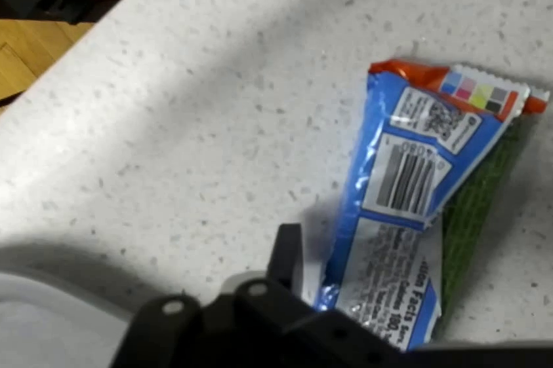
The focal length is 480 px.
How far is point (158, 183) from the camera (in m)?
0.162
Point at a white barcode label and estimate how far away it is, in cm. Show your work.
Pixel: (410, 169)
Edges: (397, 215), (418, 142)
Size in pixels = √((418 − 397)² + (215 − 142)²) = 76 px
Real size ≈ 2.3 cm
Depth = focal length × real size ÷ size in pixels = 480 × 2.3 ÷ 76 = 14.5 cm
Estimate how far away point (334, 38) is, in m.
0.145
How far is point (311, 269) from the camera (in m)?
0.169
